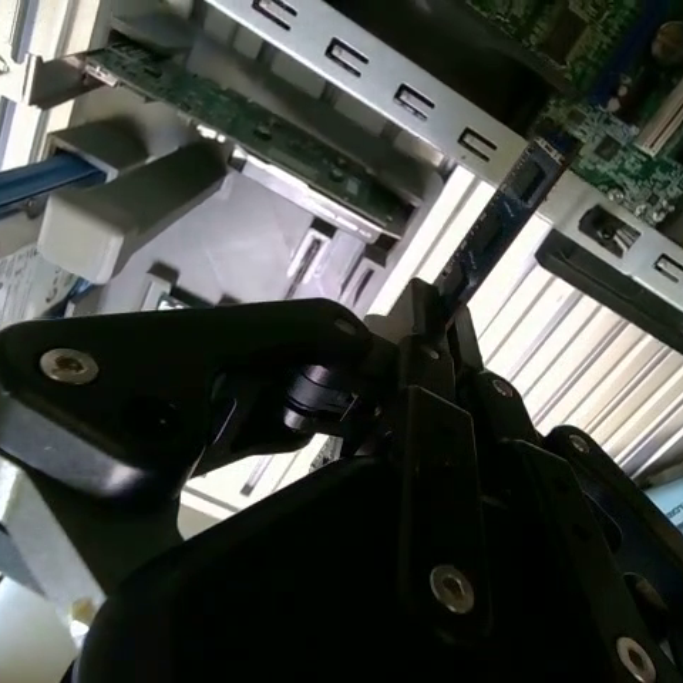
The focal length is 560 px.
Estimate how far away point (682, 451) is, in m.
0.431
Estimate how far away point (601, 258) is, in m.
0.182
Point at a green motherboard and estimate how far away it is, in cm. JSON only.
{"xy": [150, 74], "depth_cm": 25.5}
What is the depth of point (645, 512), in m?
0.103
